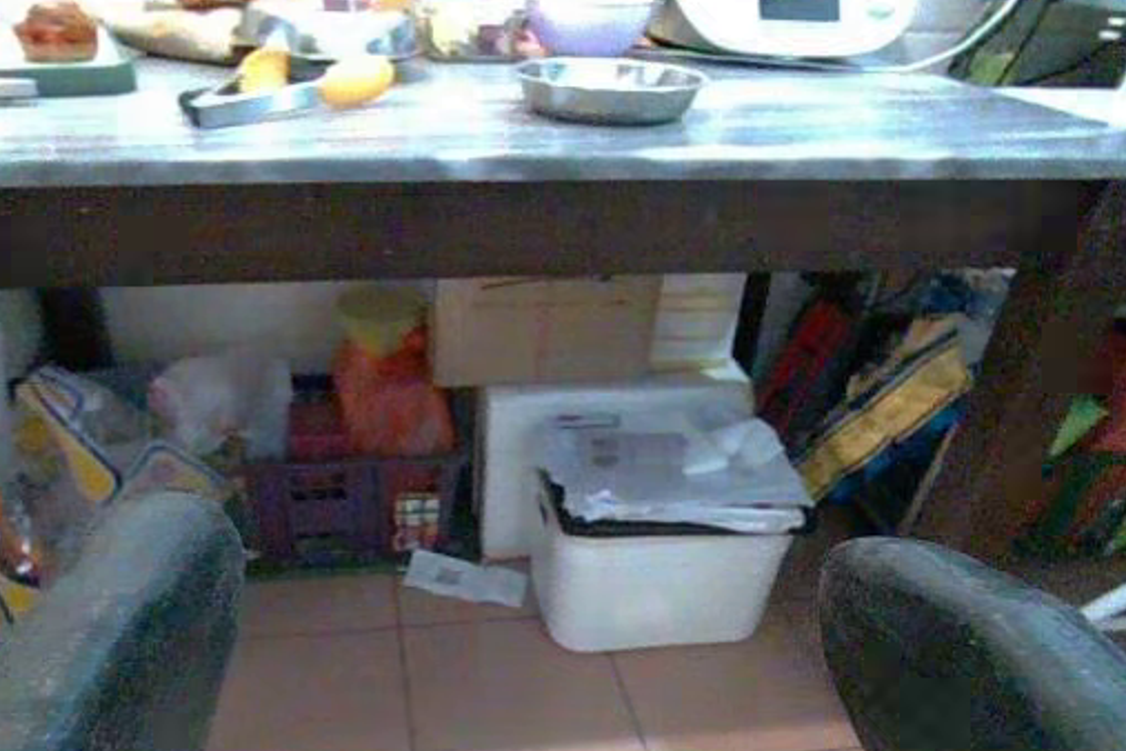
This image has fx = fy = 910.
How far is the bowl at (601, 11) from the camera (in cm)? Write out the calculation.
Actual size: about 12.9 cm
Opposite edges: (529, 11), (651, 11)
Apparent size = 651 - 529 = 122 px
Depth = focal length * actual size / apparent size = 910 * 12.9 / 122 = 96.2 cm
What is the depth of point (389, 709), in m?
1.160
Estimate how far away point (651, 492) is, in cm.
111.6
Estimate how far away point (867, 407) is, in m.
1.171
